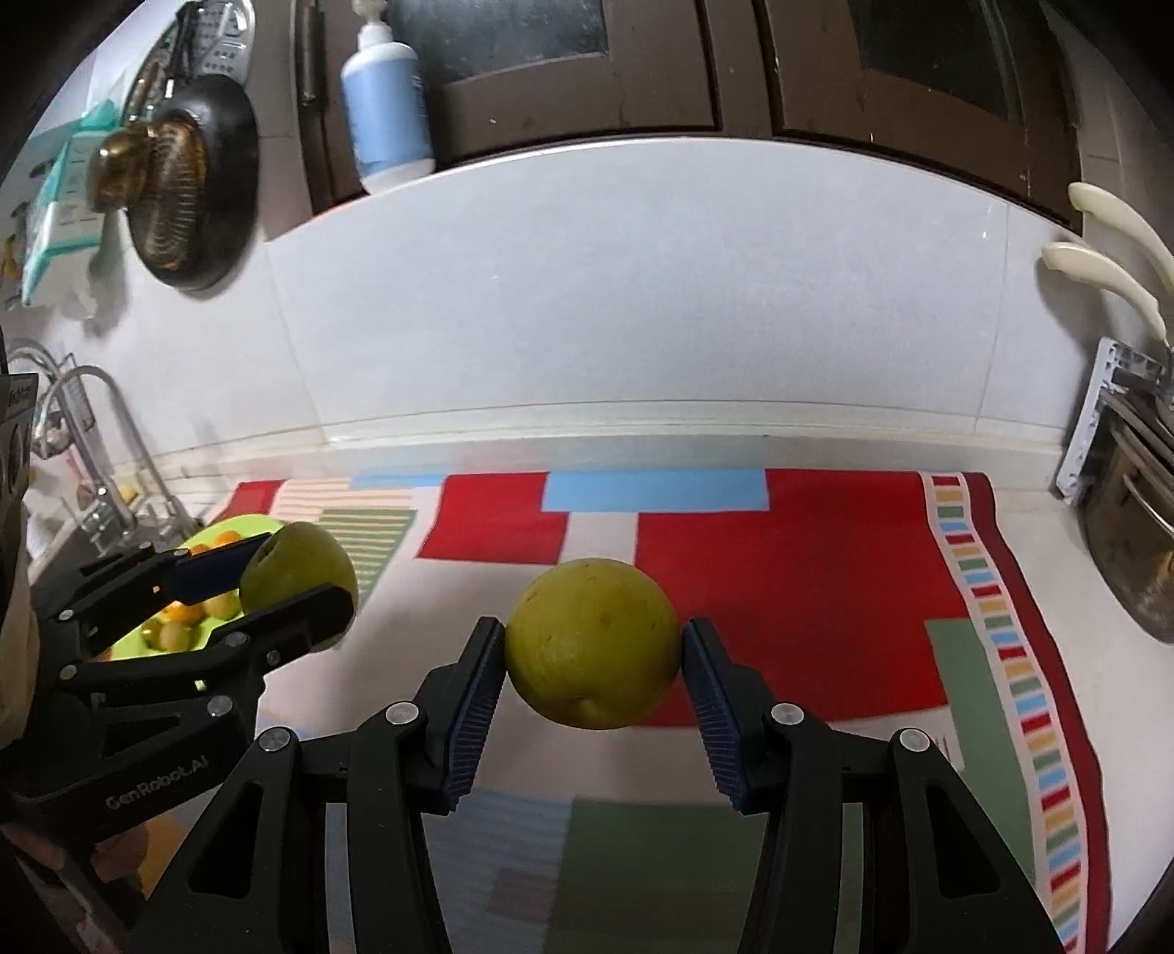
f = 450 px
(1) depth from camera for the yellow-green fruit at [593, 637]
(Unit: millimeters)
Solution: Around 101 millimeters.
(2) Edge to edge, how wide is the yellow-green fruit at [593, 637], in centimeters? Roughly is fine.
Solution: Just about 4 centimeters.
